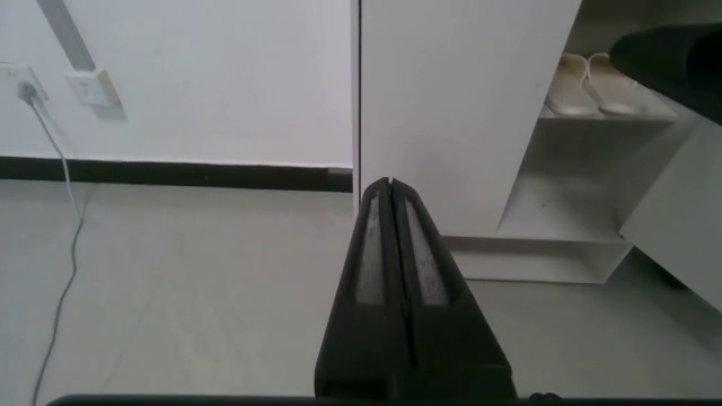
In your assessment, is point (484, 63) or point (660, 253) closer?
point (484, 63)

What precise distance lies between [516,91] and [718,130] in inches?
10.82

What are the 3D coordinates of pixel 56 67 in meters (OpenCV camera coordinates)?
(-0.630, -0.296, 0.756)

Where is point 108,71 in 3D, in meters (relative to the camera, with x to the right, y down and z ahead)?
(-0.520, -0.285, 0.755)

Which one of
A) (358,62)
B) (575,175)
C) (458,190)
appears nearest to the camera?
(358,62)

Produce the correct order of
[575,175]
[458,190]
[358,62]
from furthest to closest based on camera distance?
[575,175] → [458,190] → [358,62]

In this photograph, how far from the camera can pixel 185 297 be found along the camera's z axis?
724 mm

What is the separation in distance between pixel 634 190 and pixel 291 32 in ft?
2.225

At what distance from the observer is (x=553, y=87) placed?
58.4 centimetres

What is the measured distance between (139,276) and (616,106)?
91.4 cm

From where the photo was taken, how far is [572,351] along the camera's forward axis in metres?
0.657

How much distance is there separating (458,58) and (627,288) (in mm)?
639

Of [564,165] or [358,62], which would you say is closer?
[358,62]

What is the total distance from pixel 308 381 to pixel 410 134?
0.430 meters

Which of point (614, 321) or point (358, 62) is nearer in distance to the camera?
point (358, 62)

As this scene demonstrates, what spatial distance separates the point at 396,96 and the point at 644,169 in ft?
1.509

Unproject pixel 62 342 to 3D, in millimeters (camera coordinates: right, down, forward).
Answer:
(-539, 242, 660)

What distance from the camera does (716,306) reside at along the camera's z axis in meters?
0.534

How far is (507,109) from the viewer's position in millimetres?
485

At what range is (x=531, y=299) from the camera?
730 millimetres

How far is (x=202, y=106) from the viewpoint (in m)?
0.801

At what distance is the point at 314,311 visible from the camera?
0.704m

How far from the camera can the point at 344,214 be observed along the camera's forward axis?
0.888 meters
